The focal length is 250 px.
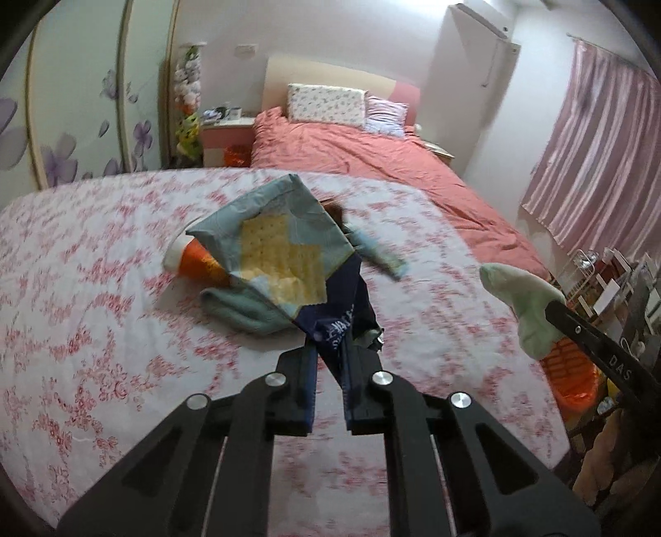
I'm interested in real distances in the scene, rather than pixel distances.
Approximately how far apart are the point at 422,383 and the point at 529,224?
283.5 centimetres

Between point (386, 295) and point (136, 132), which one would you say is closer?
point (386, 295)

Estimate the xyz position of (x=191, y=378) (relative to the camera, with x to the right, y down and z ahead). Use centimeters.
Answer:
(-11.1, 8.7, 17.0)

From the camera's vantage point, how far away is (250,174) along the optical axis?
42.7cm

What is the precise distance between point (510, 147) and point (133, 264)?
3305 mm

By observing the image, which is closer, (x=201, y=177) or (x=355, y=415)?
(x=355, y=415)

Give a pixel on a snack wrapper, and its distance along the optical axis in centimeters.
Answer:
(281, 248), 10.7 centimeters

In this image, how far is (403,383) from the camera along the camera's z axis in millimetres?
75

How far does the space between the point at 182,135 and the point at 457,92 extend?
2835 millimetres

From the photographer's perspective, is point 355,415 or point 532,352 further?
point 532,352

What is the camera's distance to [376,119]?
1954mm

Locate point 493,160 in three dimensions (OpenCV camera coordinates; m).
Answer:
(1.984, -1.321, 2.389)

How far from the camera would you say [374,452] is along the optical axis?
0.16 m

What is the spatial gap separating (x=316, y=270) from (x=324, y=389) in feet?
0.41

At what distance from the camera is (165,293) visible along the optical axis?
21.9cm

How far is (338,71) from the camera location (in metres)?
1.72

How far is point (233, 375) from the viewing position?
183 mm

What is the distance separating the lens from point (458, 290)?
0.31 metres
